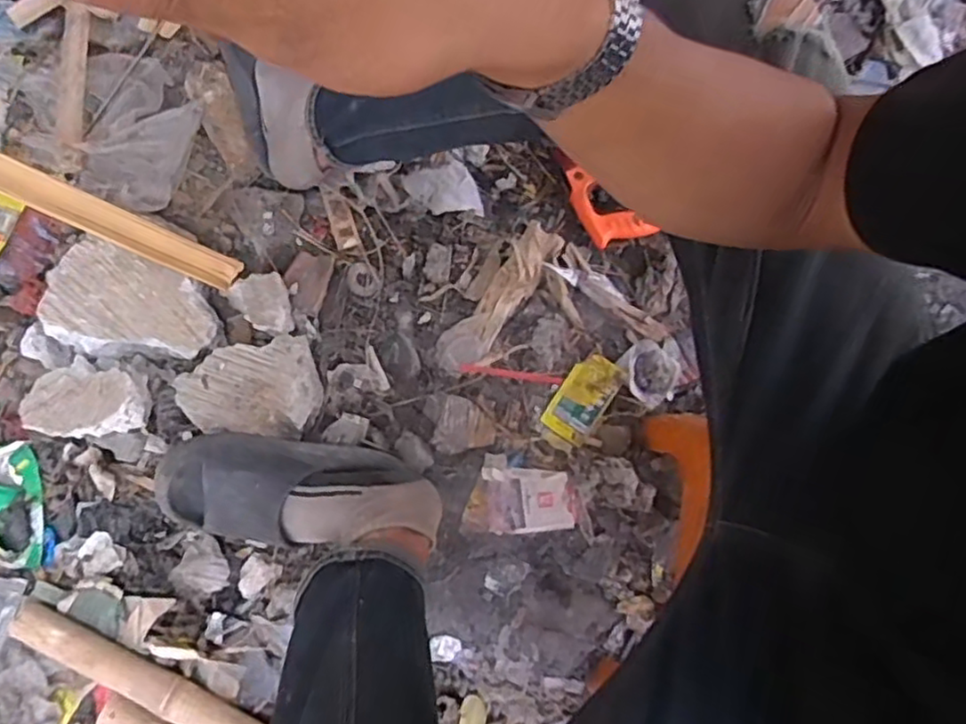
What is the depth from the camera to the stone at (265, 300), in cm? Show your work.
Edges: (229, 304), (291, 304)
Physical span across the line of sight ≈ 7.7 cm
Apparent span = 291 − 229 = 62 px
Focal length ≈ 670 px
Depth = focal length × physical span / apparent span = 670 × 7.7 / 62 = 83.2 cm
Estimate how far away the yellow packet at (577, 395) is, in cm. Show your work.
Edges: (607, 359), (555, 440)
Physical span across the line of sight ≈ 11.6 cm
Apparent span = √((607 − 555)² + (440 − 359)²) = 96 px
Depth = focal length × physical span / apparent span = 670 × 11.6 / 96 = 81.0 cm
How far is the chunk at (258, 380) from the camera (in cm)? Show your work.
Edges: (173, 388), (324, 389)
Physical span across the line of sight ≈ 18.0 cm
Apparent span = √((324 − 173)² + (389 − 388)²) = 151 px
Depth = focal length × physical span / apparent span = 670 × 18.0 / 151 = 79.9 cm
